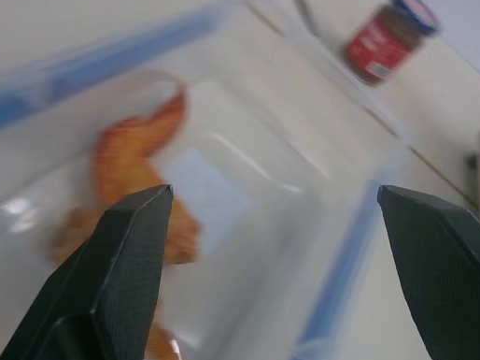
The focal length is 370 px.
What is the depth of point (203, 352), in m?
0.160
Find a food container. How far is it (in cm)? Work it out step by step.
Position in the image: (396, 33)
Edges: (355, 72), (423, 3)
Span in the image = sqrt((423 - 355)^2 + (72 - 3)^2) = 97 px
Physical span ≈ 9.2 cm
Distance = focal length * physical span / span in the image = 370 * 9.2 / 97 = 35.1 cm
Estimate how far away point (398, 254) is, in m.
0.091
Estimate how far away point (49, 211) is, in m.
0.153
